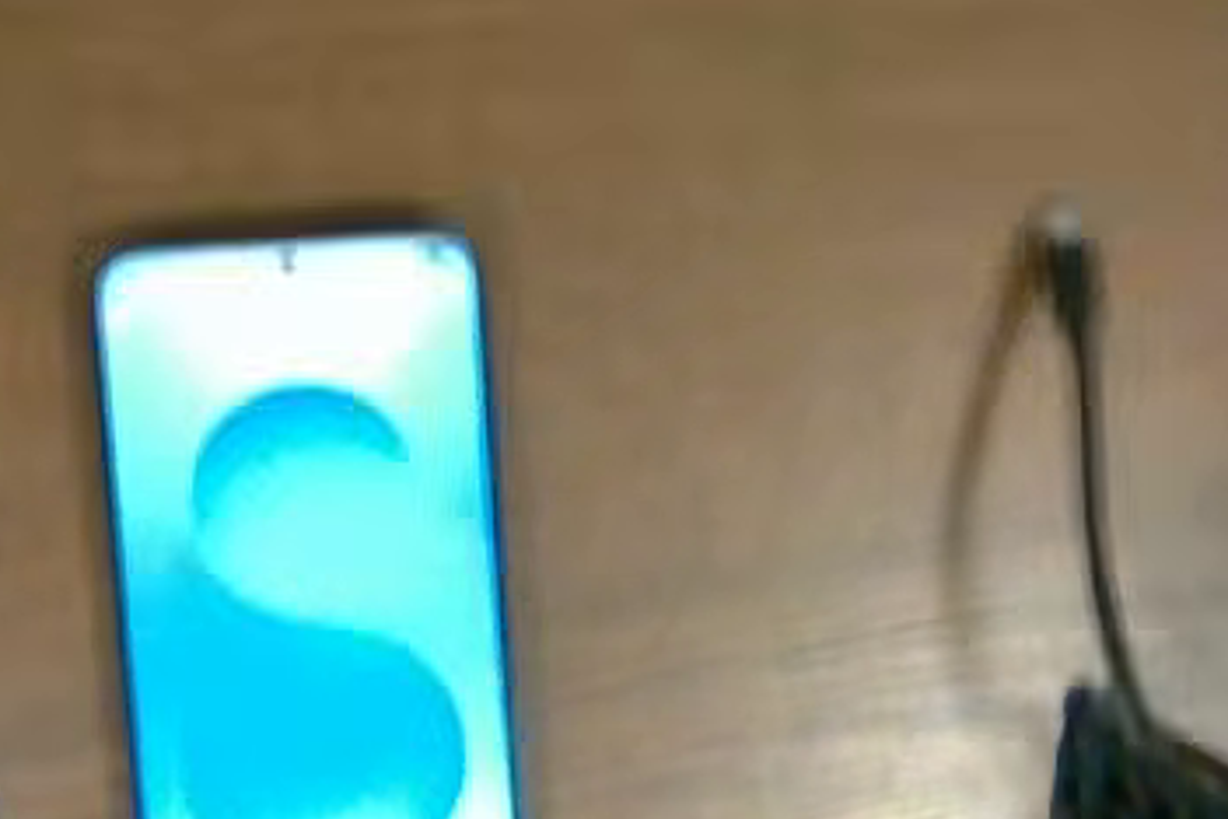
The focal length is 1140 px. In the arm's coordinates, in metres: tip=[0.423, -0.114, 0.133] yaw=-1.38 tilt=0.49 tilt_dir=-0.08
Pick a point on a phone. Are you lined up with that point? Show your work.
Phone: pixel (313, 607)
Where the gripper would land: (422, 546)
Gap right in the image ≈ -0.021 m
Gap up in the image ≈ -0.011 m
Image right, in the arm's axes = (cos(yaw), sin(yaw)) = (cos(-1.38), sin(-1.38)) = (0.190, -0.982)
Image up, in the arm's axes = (-sin(yaw), cos(yaw)) = (0.982, 0.190)
Move = gap right * image right + gap up * image up = -0.021 * (0.190, -0.982) + (-0.011) * (0.982, 0.190) = (-0.015, 0.019) m
Target = tip + move = (0.423, -0.114) + (-0.015, 0.019) = (0.408, -0.095) m
Distance to move = sqrt((-0.015)^2 + 0.019^2) = 0.024 m
Lined up (within 0.02 m)? 0.024 >= 0.02, so no
